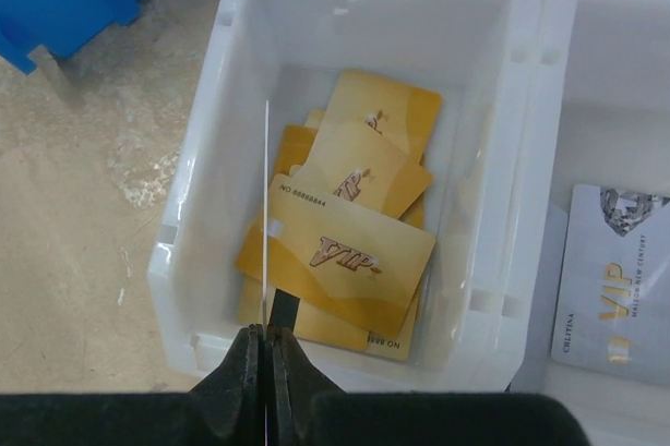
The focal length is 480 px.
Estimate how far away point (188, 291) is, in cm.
18.9
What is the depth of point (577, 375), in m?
0.215
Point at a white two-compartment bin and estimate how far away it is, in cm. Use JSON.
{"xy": [542, 104], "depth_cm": 16.3}
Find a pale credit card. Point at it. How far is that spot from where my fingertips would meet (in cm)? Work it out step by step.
Where the fingertips would meet: at (265, 349), depth ≈ 14.6 cm
Pale credit card: at (626, 275), depth ≈ 21.8 cm
Ahead = object depth − fingertip depth = 21.8 − 14.6 = 7.2 cm
Right of the fingertips ≈ 16.7 cm
Down from the fingertips ≈ -1.6 cm
Total distance = √(ahead² + right² + down²) = √(7.2² + 16.7² + (-1.6)²) = 18.3 cm
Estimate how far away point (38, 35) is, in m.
0.255
